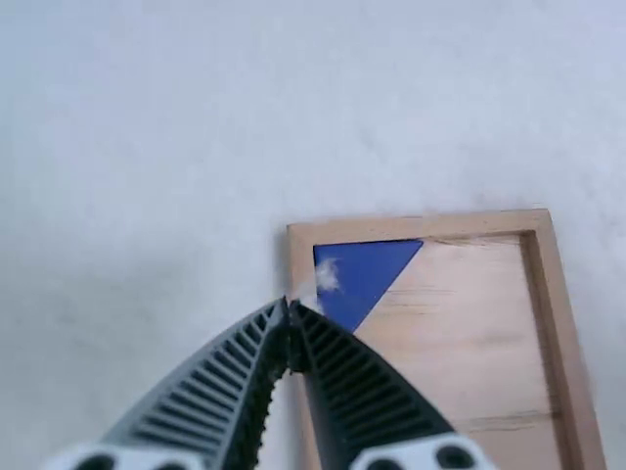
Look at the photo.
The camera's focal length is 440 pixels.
Which one is less deep in the scene, the point at <271, 369> or the blue triangle at <364, 270>? The point at <271, 369>
How far away from the viewer does the point at <467, 165> sit (millimeters)? 190 mm
What's the depth of the point at <609, 39> in this frame (millimeters)? 211 mm
Depth to the point at <607, 293>, please. [millimeters] 187 mm
